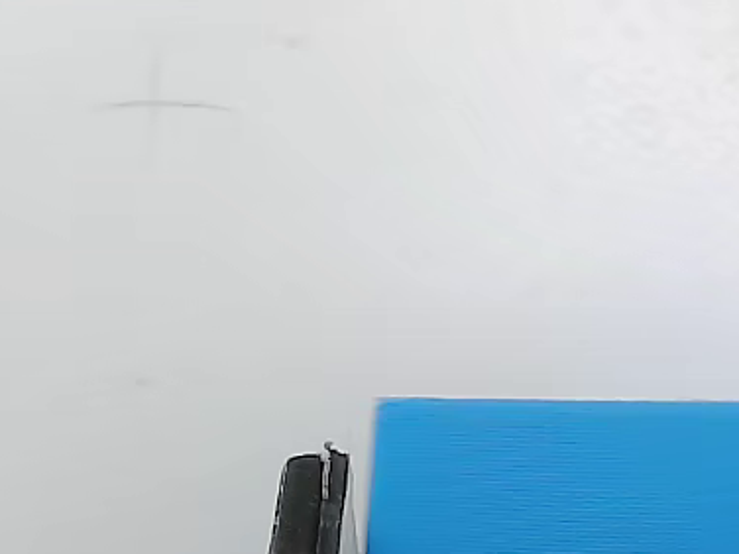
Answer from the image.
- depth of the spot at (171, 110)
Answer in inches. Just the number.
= 7.5
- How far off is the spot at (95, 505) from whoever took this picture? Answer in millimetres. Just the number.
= 180
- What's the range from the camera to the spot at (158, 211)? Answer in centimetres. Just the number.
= 18.7
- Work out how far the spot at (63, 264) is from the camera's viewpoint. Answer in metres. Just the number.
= 0.191
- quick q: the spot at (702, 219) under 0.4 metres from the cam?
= Yep.
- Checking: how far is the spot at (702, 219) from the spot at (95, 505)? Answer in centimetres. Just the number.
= 8.9
